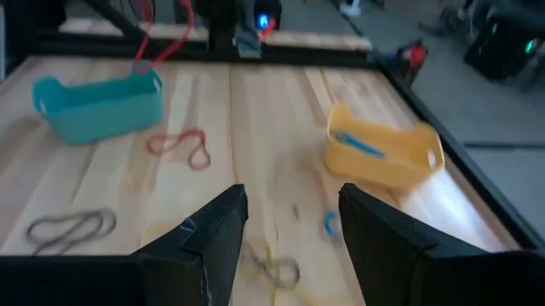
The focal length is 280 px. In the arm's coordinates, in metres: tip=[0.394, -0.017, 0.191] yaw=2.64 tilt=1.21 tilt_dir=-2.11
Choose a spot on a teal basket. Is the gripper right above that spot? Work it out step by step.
Teal basket: pixel (91, 111)
Spot straight below the gripper: below the image
Error right in the image ≈ -0.226 m
Error up in the image ≈ 0.224 m
Image right, in the arm's axes = (cos(yaw), sin(yaw)) = (cos(2.64), sin(2.64)) = (-0.877, 0.481)
Image up, in the arm's axes = (-sin(yaw), cos(yaw)) = (-0.481, -0.877)
Move = error right × image right + error up × image up = -0.226 × (-0.877, 0.481) + 0.224 × (-0.481, -0.877) = (0.090, -0.305) m
Goal = tip + move = (0.394, -0.017) + (0.090, -0.305) = (0.484, -0.322) m
Length of the move = √(0.090² + (-0.305)²) = 0.318 m
Lined up (within 0.02 m)? 0.318 ≥ 0.02, so no
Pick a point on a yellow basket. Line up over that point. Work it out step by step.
Yellow basket: pixel (351, 161)
Spot straight below the gripper: below the image
Error right in the image ≈ 0.110 m
Error up in the image ≈ 0.192 m
Image right, in the arm's axes = (cos(yaw), sin(yaw)) = (cos(2.64), sin(2.64)) = (-0.877, 0.481)
Image up, in the arm's axes = (-sin(yaw), cos(yaw)) = (-0.481, -0.877)
Move = error right × image right + error up × image up = 0.110 × (-0.877, 0.481) + 0.192 × (-0.481, -0.877) = (-0.189, -0.115) m
Goal = tip + move = (0.394, -0.017) + (-0.189, -0.115) = (0.205, -0.132) m
Length of the move = √((-0.189)² + (-0.115)²) = 0.221 m
Lined up before moving (within 0.02 m)? 0.221 ≥ 0.02, so no
